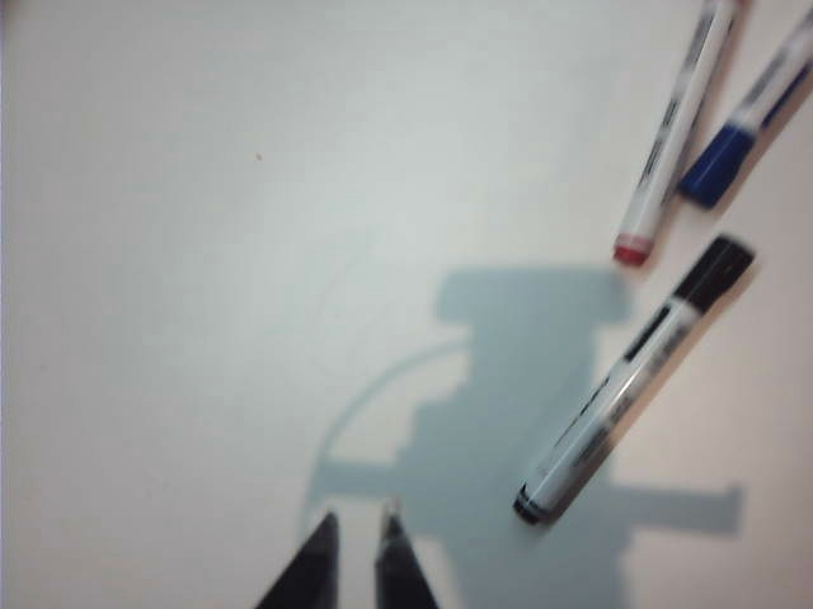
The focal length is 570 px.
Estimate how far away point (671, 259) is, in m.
0.250
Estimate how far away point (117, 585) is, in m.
0.332
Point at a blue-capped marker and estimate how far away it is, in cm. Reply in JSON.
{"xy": [715, 170], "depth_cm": 23.4}
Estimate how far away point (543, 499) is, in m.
0.249
